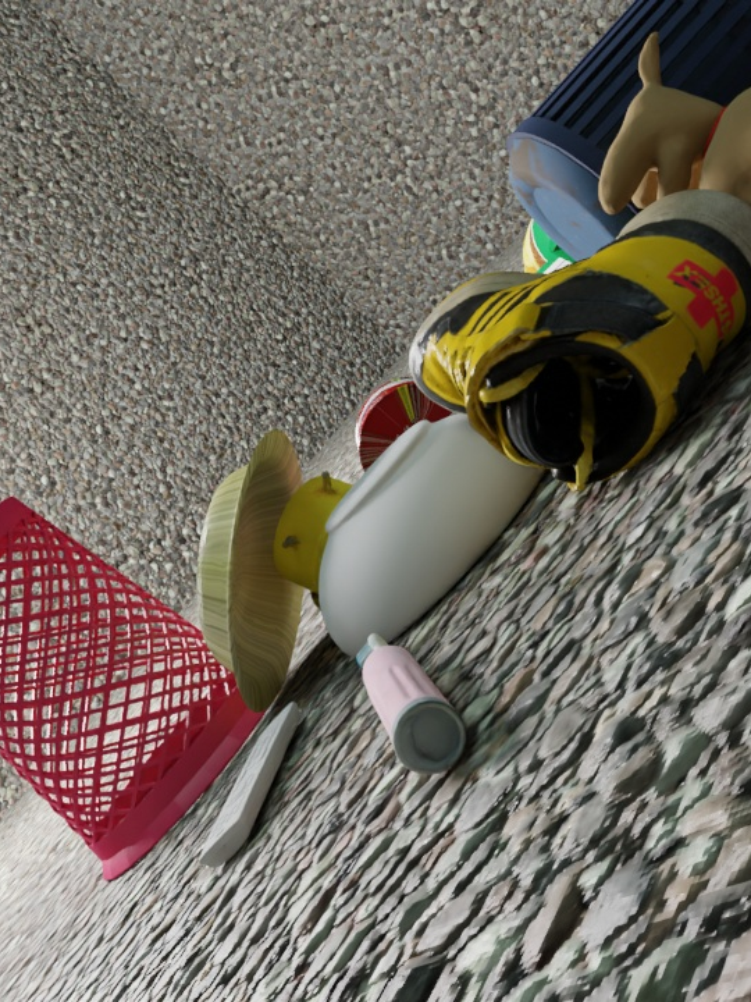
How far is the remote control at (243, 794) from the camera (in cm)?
67.3
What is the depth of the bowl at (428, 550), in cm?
74.3
